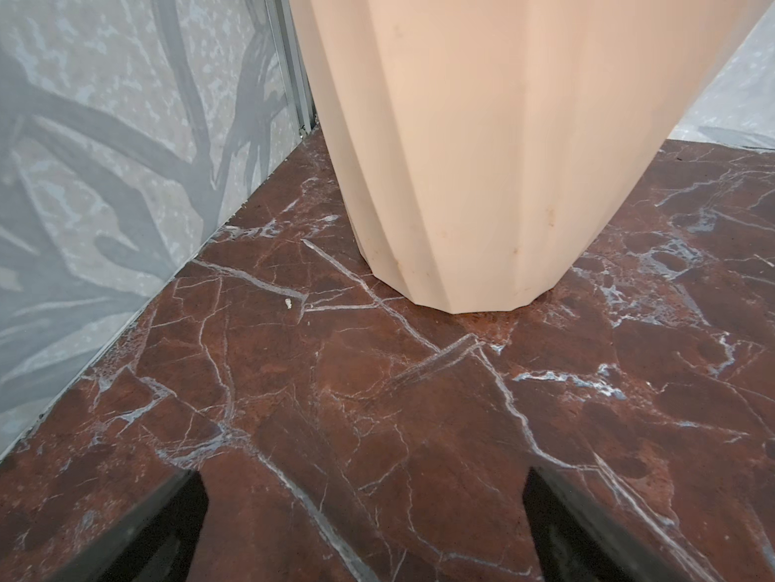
Find the gripper-frame vertical offset from the pointing axis to the peach flower pot at pixel [483, 154]. Roughly is fine.
Answer:
Up 8 centimetres
Relative to my gripper, is the peach flower pot at pixel [483, 154] on the left or the right?
Answer:
Right
